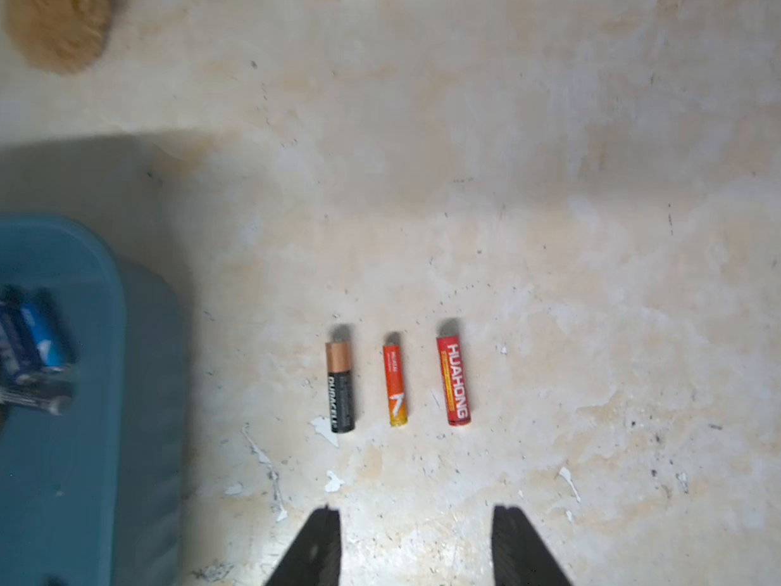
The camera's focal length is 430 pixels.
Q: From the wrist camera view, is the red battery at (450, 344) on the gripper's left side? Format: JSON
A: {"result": false}
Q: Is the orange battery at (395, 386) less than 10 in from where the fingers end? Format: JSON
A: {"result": true}
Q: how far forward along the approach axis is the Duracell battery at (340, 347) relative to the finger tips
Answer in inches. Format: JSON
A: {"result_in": 5.5}
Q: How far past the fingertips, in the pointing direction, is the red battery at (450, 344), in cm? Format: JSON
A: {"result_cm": 13.8}
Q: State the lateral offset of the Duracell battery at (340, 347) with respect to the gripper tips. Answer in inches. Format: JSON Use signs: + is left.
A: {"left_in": 1.4}
